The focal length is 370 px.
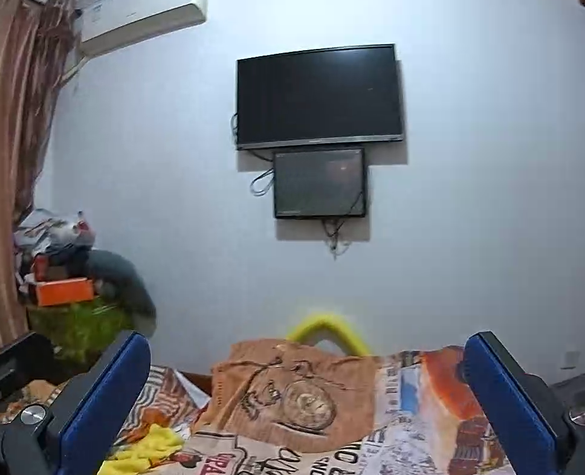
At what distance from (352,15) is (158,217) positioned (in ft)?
4.534

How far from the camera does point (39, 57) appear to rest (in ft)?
5.598

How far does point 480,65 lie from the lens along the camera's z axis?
1.391 m

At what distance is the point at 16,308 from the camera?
4.961ft

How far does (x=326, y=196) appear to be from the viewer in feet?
5.028

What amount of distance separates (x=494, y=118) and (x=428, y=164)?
37.7cm

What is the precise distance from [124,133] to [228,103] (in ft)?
2.120

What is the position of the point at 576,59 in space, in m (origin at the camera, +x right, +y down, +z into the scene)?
(1.358, -0.852, 1.252)

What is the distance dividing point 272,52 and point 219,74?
28.6cm

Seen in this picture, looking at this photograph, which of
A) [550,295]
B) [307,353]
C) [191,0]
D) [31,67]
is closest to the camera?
[307,353]

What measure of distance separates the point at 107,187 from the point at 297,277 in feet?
3.863

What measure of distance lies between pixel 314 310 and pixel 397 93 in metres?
1.010

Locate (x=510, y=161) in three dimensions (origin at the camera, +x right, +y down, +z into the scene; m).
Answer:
(0.944, -0.329, 1.395)

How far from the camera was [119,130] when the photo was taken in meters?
1.868

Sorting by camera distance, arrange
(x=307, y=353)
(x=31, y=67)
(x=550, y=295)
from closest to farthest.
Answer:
(x=307, y=353), (x=550, y=295), (x=31, y=67)

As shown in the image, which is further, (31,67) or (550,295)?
(31,67)

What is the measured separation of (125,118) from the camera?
1855 mm

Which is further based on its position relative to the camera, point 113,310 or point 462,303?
point 113,310

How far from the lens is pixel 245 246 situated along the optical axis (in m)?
1.719

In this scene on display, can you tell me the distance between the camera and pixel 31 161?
1.811 meters

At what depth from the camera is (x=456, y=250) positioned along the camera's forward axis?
1.486 metres

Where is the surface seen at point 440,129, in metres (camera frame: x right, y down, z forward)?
(0.631, -0.461, 1.465)

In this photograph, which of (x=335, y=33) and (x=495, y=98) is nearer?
(x=495, y=98)
